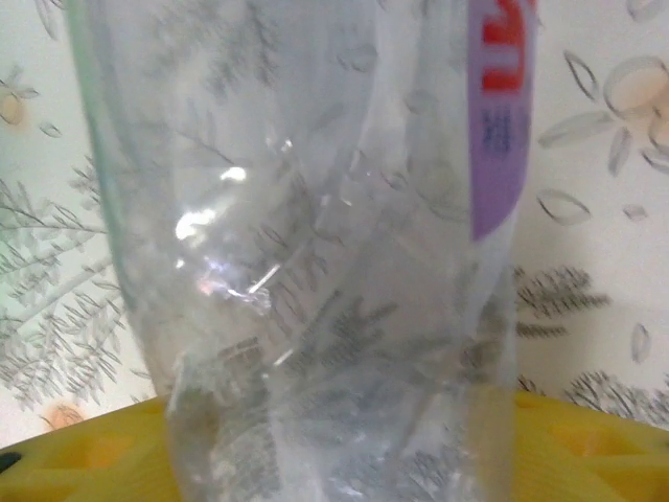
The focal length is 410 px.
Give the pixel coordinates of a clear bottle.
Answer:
(303, 261)

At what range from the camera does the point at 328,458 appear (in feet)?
0.363

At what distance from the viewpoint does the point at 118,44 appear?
3.75 inches

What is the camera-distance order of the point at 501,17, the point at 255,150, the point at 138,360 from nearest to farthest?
the point at 501,17
the point at 255,150
the point at 138,360

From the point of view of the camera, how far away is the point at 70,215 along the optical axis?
11.4 cm

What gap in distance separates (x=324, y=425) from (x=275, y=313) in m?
0.033

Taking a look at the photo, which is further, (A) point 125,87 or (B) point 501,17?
(A) point 125,87

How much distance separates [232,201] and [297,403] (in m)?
0.055

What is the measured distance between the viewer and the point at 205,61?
0.296 feet

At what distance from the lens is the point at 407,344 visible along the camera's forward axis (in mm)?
95

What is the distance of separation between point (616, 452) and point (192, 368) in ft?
0.325

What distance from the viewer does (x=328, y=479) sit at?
113 mm

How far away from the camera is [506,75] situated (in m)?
0.074

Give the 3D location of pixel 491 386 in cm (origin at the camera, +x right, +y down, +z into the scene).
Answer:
(3.3, 2.9, 8.7)

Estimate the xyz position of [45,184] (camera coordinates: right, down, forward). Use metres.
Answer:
(-0.082, -0.019, 0.114)

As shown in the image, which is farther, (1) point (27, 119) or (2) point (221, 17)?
(1) point (27, 119)

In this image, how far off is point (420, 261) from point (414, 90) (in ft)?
0.115

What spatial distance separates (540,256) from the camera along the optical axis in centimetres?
8.1
